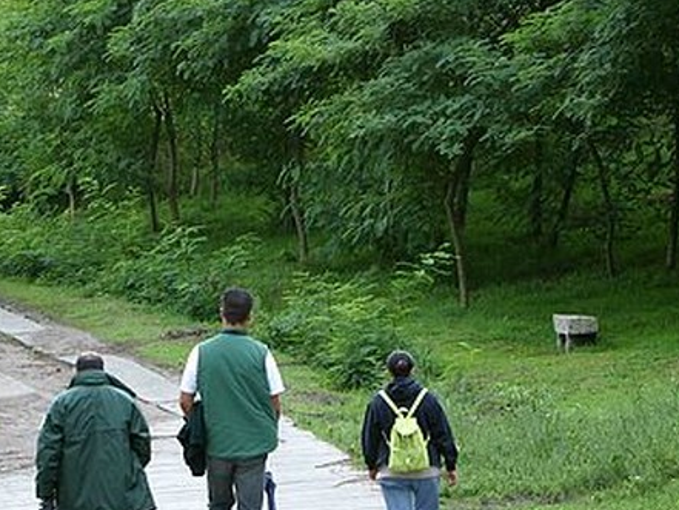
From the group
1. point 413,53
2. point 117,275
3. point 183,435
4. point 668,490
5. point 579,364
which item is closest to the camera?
point 183,435

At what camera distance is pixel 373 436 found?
14.6 metres

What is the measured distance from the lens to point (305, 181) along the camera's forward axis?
138ft

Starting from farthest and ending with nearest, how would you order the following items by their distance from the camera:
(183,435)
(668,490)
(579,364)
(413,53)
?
(413,53)
(579,364)
(668,490)
(183,435)

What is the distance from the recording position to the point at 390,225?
38498 mm

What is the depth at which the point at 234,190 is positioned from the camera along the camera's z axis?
2028 inches

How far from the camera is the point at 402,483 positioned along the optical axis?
14.4 metres

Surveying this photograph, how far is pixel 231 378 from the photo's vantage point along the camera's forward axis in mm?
13944

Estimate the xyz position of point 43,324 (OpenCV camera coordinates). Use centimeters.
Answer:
(-515, 120, 3819)

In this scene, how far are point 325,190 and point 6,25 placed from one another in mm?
9380

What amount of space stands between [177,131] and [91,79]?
4755 millimetres

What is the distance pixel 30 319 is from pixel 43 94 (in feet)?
27.8

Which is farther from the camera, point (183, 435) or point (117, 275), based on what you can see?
point (117, 275)

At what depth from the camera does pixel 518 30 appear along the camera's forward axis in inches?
1364

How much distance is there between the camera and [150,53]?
136ft

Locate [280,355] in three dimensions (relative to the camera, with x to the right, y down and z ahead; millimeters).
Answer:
(-854, 1460, 32118)

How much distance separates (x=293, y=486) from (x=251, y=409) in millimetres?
6497

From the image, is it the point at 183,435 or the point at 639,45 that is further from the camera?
the point at 639,45

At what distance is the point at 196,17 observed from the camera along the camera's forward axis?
133 feet

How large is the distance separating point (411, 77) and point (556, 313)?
14.4 ft

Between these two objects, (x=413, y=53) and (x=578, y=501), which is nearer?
(x=578, y=501)

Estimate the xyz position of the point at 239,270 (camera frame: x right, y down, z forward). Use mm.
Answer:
(-1851, 284, 40719)

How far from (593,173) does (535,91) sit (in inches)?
344
